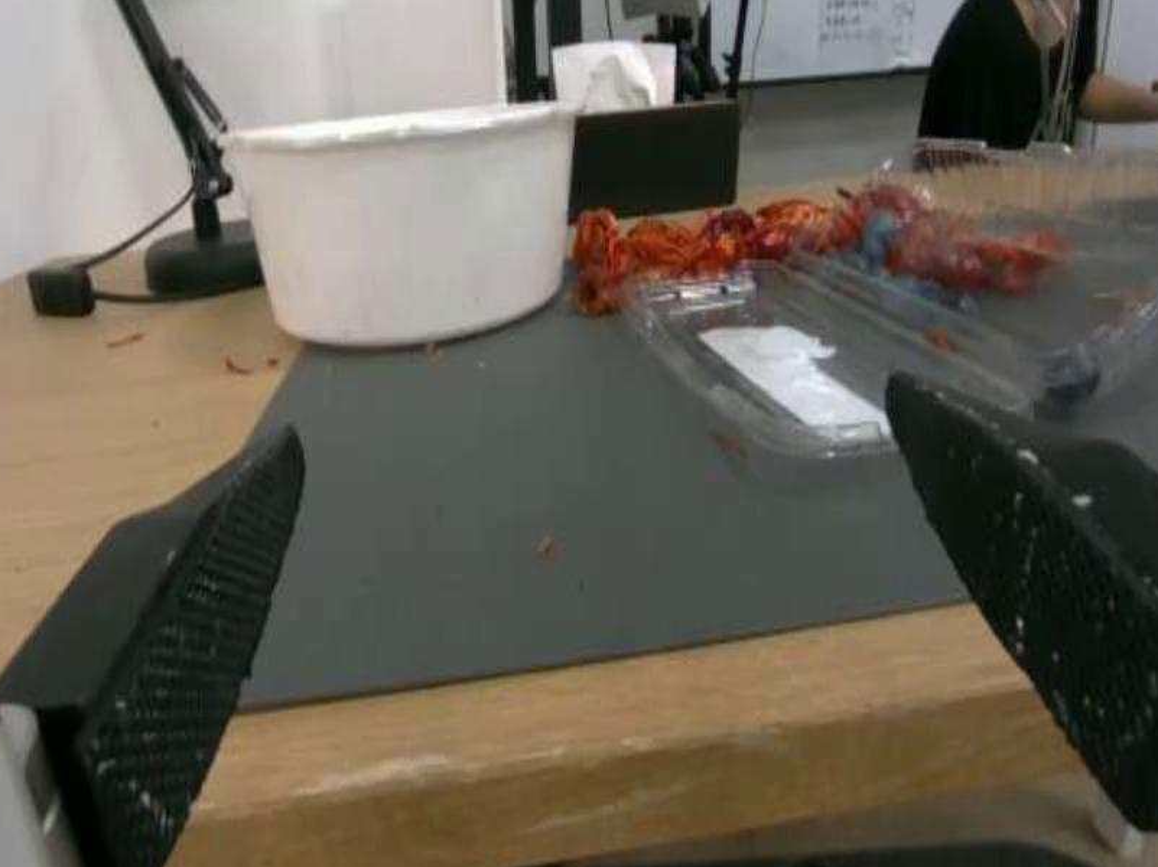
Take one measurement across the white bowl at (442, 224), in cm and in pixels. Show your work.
True size ≈ 18.5 cm
Edge pixels: (257, 243), (566, 213)
Size in the image = √((566 − 257)² + (243 − 213)²) = 310 px
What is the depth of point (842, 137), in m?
2.751
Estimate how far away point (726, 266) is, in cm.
44.8
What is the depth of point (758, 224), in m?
0.458
